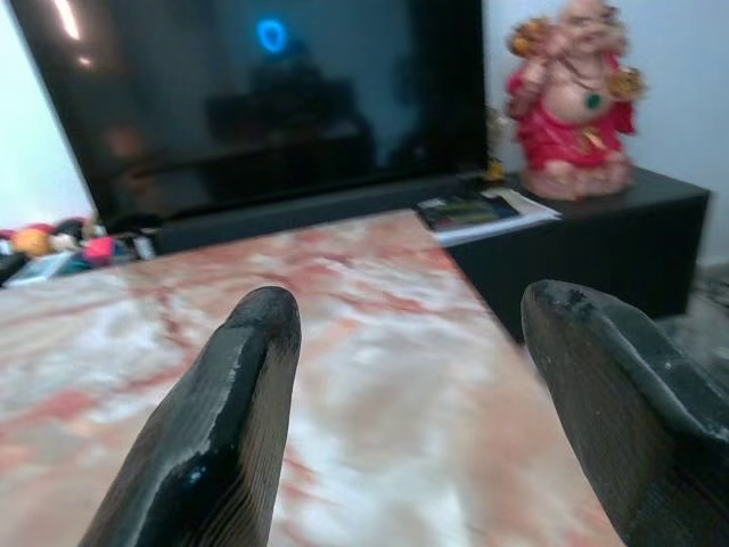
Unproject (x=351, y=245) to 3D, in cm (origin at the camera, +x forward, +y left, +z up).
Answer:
(63.9, 2.0, 3.0)

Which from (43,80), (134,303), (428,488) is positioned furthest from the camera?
(43,80)

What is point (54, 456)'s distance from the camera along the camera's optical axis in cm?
34.4

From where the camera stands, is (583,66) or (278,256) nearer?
(278,256)

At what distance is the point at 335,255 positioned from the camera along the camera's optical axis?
24.18 inches

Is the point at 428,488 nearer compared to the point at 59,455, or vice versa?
the point at 428,488

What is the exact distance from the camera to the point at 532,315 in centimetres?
9.9

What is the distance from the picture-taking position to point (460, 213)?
107.6 centimetres

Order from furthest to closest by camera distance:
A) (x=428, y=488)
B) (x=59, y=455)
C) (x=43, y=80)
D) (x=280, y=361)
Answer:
(x=43, y=80) > (x=59, y=455) > (x=428, y=488) > (x=280, y=361)

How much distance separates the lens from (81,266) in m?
1.085

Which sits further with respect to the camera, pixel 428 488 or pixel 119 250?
pixel 119 250

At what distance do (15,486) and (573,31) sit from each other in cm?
128.8

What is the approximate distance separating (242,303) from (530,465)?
245 millimetres

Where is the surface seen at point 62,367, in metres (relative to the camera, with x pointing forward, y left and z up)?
(0.463, 0.311, -0.103)

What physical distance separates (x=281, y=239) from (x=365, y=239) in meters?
0.143

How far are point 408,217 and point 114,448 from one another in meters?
0.504

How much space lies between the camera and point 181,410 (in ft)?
0.200

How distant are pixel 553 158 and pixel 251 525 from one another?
4.092ft

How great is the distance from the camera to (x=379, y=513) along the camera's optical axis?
0.848 ft

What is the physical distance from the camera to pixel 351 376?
373mm

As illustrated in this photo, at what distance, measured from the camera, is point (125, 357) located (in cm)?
46.0

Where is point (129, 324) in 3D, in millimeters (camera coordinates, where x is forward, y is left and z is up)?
(527, 275, -67)

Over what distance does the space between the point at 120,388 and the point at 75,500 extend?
0.407 feet
